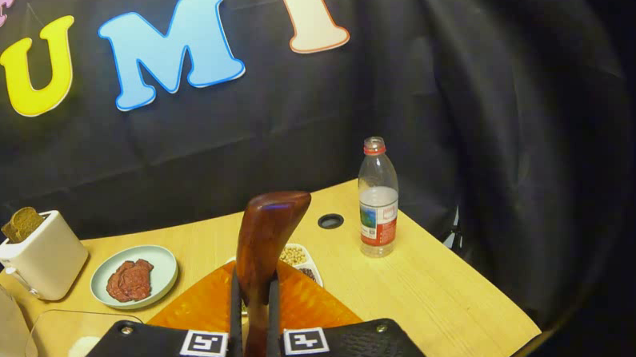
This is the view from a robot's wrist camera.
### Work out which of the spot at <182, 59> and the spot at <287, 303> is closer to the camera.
The spot at <287, 303> is closer to the camera.

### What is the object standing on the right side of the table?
It is a clear bottle with a label around it.

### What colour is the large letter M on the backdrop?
Light blue

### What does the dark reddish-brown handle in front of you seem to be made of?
Wood

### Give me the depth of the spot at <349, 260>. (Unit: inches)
Estimated at 16.1 in.

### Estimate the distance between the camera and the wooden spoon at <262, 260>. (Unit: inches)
It's about 4.1 in away.

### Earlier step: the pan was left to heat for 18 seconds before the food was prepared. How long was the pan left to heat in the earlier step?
The pan was left to heat for 18 seconds.

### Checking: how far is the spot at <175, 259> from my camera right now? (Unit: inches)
16.3 in, roughly.

